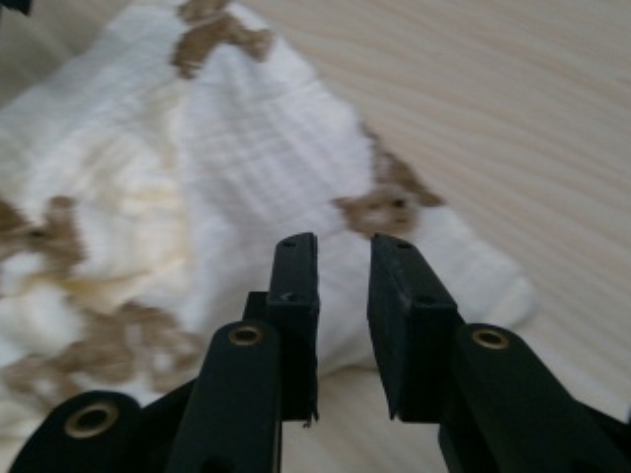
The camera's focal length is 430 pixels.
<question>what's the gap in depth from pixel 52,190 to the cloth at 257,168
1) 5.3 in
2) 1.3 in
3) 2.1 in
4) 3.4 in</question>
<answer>2</answer>
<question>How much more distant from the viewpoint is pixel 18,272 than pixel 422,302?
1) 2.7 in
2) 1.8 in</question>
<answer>1</answer>
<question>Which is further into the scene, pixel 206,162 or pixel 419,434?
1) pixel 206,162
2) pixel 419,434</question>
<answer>1</answer>
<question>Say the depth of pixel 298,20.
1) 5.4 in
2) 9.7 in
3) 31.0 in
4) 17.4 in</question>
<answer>2</answer>
